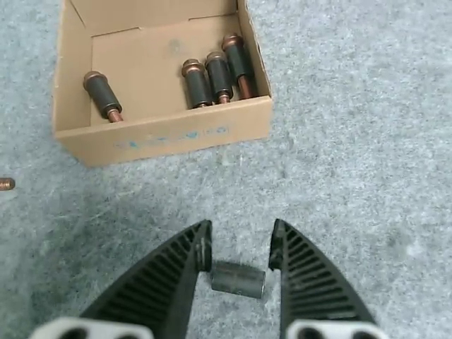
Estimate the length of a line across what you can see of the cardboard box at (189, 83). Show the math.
Physical size ≈ 15.7 cm
Edge pixels: (54, 83), (268, 83)
Apparent size = 268 - 54 = 214 px
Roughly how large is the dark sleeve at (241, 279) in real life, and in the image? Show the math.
Physical size ≈ 3.6 cm
Edge pixels: (210, 273), (264, 284)
Apparent size = √((264 - 210)² + (284 - 273)²) = 55 px
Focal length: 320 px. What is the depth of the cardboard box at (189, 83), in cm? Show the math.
Distance from the camera = focal length × physical size / apparent size = 320 × 15.7 / 214 = 23.5 cm
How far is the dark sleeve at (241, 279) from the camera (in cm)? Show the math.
Distance from the camera = focal length × physical size / apparent size = 320 × 3.6 / 55 = 20.9 cm
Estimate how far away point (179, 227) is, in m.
0.24
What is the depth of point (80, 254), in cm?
23.3
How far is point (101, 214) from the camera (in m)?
0.24
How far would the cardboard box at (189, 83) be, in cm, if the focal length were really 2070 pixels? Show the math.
Distance from the camera = focal length × physical size / apparent size = 2070 × 15.7 / 214 = 151.9 cm
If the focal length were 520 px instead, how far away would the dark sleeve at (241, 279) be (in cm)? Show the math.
Distance from the camera = focal length × physical size / apparent size = 520 × 3.6 / 55 = 34.0 cm
